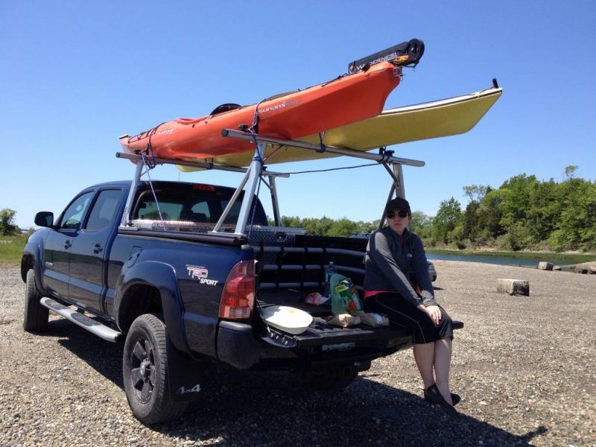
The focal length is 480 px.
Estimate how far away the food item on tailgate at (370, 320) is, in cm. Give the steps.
Endpoints: (356, 315), (389, 321)
Physical size ~ 24.3 cm
Apparent size = sqrt((389 - 356)**2 + (321 - 315)**2) = 34 px
Depth = focal length * physical size / apparent size = 480 * 24.3 / 34 = 343.1 cm
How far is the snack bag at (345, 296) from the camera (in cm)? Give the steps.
Endpoints: (338, 273), (338, 314)
Physical size ~ 32.1 cm
Apparent size = 314 - 273 = 41 px
Depth = focal length * physical size / apparent size = 480 * 32.1 / 41 = 375.8 cm
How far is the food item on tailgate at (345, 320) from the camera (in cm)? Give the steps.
Endpoints: (326, 320), (360, 320)
Physical size ~ 24.5 cm
Apparent size = 360 - 326 = 34 px
Depth = focal length * physical size / apparent size = 480 * 24.5 / 34 = 345.9 cm
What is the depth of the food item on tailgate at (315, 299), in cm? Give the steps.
Endpoints: (306, 296), (328, 301)
Physical size ~ 18.9 cm
Apparent size = sqrt((328 - 306)**2 + (301 - 296)**2) = 23 px
Depth = focal length * physical size / apparent size = 480 * 18.9 / 23 = 394.4 cm
